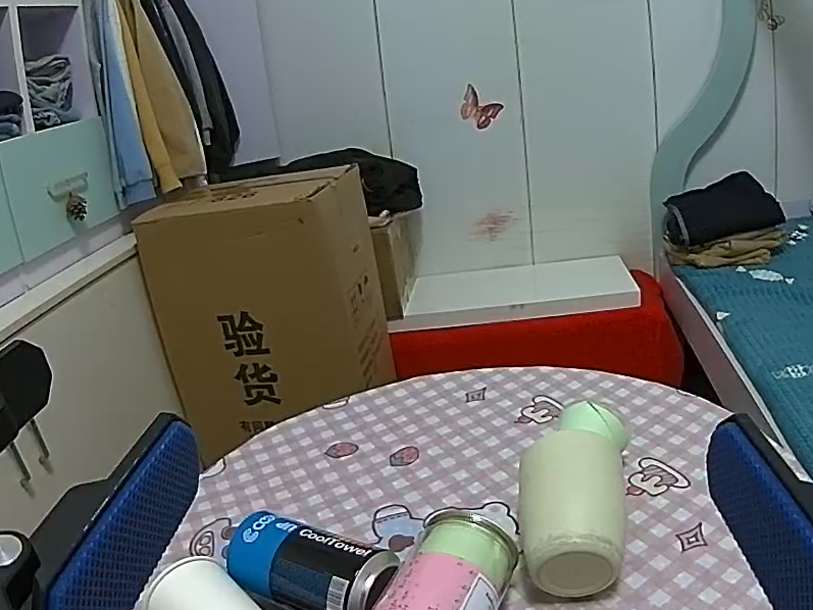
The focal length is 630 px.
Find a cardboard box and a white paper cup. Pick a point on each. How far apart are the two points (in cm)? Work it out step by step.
Cardboard box: at (396, 236), depth ≈ 171.4 cm
White paper cup: at (197, 608), depth ≈ 32.0 cm
Gap in the image plane ≈ 24.5 cm
Depth gap = 171.4 - 32.0 = 139.4 cm
Total distance = √(gap in the image plane² + depth gap²) = √(24.5² + 139.4²) = 141.5 cm
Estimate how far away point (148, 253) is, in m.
1.227
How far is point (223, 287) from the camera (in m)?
1.234
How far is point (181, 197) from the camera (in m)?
1.419
